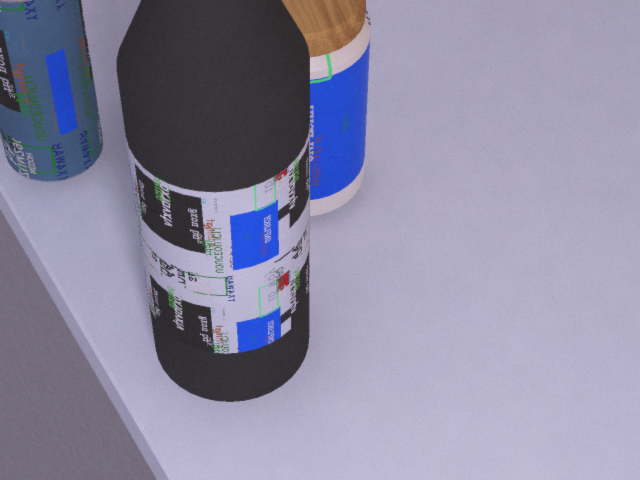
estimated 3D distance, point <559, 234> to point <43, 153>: 0.273 meters.
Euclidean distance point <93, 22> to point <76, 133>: 0.130 meters.
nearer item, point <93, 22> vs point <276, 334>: Point <276, 334>.
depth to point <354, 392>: 0.684 meters.
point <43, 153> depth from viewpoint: 0.747 meters.
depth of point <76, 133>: 0.745 meters.
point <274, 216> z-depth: 0.589 meters.
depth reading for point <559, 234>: 0.749 meters.
